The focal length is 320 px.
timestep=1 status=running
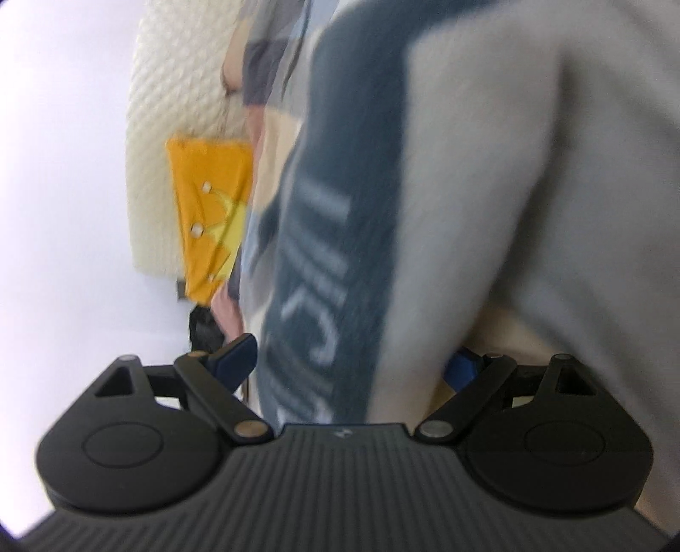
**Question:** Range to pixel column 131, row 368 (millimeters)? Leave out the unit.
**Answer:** 72

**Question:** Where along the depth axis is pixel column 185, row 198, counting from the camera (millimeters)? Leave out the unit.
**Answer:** 958

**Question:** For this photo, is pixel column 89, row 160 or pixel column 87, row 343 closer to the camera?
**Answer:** pixel column 89, row 160

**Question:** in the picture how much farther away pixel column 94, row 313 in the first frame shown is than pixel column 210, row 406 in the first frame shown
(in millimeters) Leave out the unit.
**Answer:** 1254

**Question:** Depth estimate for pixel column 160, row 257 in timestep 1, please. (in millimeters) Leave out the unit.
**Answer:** 1183

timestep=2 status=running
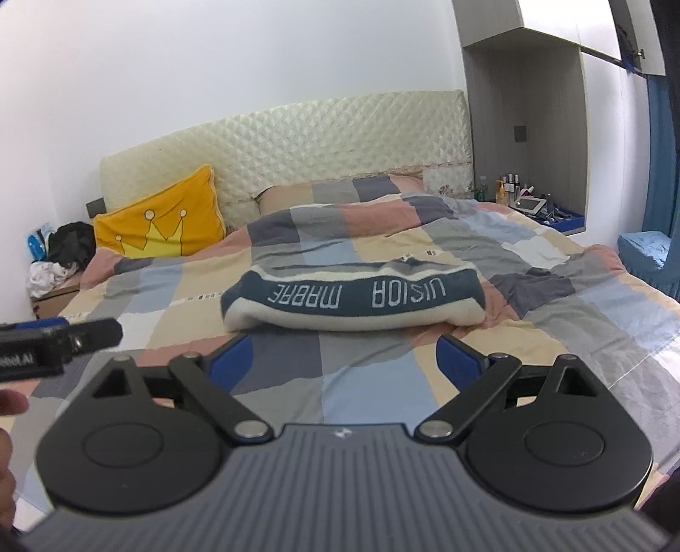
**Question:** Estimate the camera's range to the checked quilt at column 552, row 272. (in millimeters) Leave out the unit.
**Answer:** 649

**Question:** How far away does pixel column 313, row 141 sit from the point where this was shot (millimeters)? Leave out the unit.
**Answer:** 1318

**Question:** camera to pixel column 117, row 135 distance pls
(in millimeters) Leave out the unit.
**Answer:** 1213

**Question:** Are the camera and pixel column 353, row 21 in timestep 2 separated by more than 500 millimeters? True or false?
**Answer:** True.

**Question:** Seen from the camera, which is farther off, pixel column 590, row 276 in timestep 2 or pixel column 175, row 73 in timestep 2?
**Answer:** pixel column 175, row 73 in timestep 2

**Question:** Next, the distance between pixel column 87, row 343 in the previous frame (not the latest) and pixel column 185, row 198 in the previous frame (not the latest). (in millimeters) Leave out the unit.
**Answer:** 1169

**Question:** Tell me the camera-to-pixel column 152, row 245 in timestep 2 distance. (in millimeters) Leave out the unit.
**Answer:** 1135

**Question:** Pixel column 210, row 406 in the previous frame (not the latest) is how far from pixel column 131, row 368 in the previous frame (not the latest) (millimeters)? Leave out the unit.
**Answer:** 31

